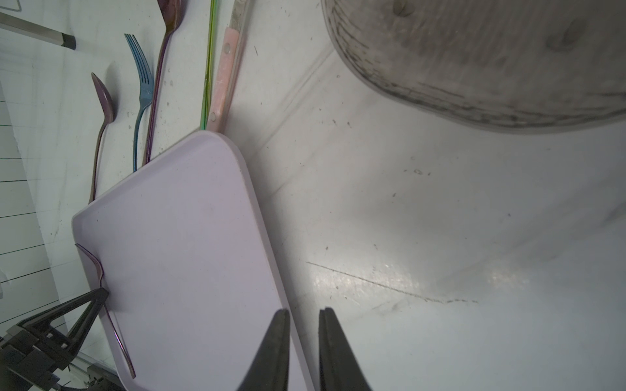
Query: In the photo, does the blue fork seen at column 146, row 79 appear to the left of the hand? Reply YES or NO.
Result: YES
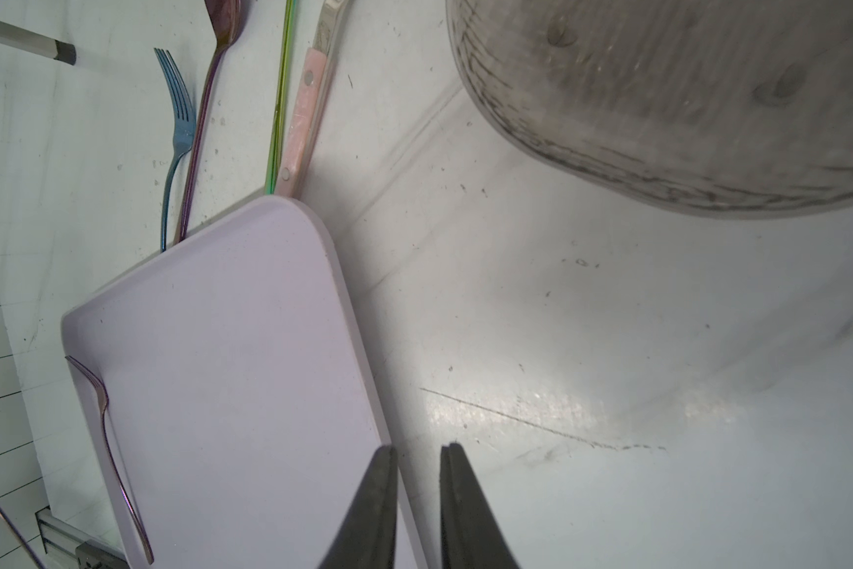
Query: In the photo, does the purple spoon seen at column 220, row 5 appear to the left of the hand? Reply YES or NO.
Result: YES
